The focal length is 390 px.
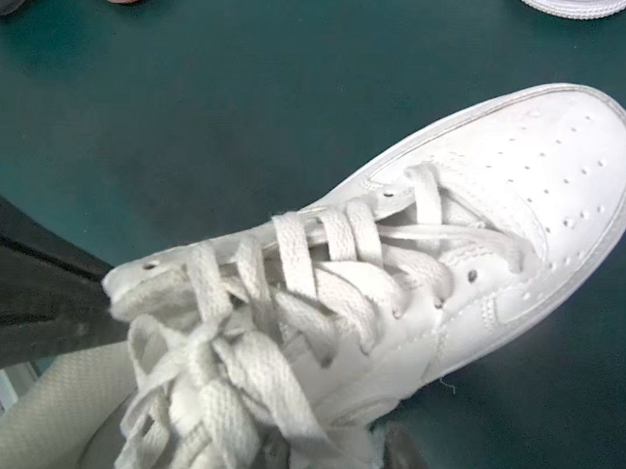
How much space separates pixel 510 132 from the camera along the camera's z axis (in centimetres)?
16.5

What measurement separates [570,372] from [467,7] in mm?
201

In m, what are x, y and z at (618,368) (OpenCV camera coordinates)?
(0.129, 0.053, 0.163)

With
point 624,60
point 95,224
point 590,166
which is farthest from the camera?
point 95,224

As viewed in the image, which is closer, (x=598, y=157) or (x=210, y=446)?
(x=210, y=446)

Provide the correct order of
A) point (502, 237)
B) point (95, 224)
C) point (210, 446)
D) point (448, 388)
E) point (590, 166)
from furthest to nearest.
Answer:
point (95, 224) > point (448, 388) > point (590, 166) > point (502, 237) > point (210, 446)

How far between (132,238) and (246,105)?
11.1 cm

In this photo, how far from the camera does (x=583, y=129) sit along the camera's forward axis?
15.8 cm

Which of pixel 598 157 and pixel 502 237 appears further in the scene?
pixel 598 157

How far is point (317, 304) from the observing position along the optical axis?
0.383 ft

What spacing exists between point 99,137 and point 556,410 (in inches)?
12.73

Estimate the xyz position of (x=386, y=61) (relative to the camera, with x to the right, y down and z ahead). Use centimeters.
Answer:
(4.7, -10.1, 24.3)

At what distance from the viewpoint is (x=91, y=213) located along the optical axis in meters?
0.27

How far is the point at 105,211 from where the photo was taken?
0.27 m

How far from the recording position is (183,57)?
296 millimetres

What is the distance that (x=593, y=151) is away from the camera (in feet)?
0.51

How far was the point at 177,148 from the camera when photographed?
0.884 ft

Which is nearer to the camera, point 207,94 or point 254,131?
point 254,131

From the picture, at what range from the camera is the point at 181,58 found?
296 mm

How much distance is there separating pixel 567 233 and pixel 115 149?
0.928ft

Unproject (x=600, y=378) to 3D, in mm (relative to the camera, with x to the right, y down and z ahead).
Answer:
(122, 57, 164)

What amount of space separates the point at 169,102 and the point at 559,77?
0.819 ft

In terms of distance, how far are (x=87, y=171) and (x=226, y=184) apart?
0.383 feet
